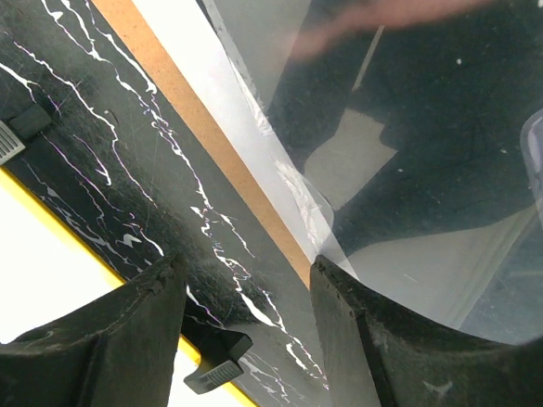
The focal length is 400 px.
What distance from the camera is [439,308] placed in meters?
0.136

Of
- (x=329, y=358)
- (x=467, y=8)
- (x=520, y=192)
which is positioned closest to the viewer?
(x=467, y=8)

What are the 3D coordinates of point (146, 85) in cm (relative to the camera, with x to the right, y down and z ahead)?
(-4.0, -3.7, 12.6)

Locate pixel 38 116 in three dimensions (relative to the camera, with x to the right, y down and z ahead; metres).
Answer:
(-0.091, -0.034, 0.153)

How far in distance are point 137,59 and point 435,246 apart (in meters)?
0.104

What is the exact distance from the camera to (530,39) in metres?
0.073

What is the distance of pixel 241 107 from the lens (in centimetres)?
11.3

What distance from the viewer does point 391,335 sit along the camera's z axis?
0.235ft

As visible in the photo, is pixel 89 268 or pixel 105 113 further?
pixel 89 268

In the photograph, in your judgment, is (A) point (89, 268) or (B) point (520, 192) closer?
(B) point (520, 192)

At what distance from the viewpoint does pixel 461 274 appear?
121 mm

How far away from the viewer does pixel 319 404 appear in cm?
26.1

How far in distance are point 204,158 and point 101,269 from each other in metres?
0.087

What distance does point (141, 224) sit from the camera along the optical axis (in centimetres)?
19.3

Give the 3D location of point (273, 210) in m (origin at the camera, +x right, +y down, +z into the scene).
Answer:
(0.001, 0.003, 0.141)

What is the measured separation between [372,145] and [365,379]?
5.6 cm

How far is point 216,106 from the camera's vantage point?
0.386ft

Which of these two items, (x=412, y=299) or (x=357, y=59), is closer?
(x=357, y=59)

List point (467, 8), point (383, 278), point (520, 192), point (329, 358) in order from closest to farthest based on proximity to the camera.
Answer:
1. point (467, 8)
2. point (520, 192)
3. point (329, 358)
4. point (383, 278)

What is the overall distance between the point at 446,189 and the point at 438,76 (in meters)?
0.031

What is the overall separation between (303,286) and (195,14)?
11.2 centimetres

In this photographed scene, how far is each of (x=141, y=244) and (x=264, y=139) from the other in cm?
11.8

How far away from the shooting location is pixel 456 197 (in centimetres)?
10.3
